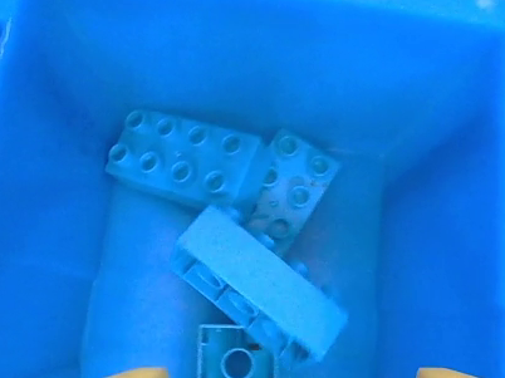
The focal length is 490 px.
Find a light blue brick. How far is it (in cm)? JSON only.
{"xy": [191, 162], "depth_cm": 19.8}
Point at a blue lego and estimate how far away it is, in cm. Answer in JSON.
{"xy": [266, 297], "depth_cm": 17.4}
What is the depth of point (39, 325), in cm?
16.4
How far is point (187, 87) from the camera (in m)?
0.19
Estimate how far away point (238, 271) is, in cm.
17.5
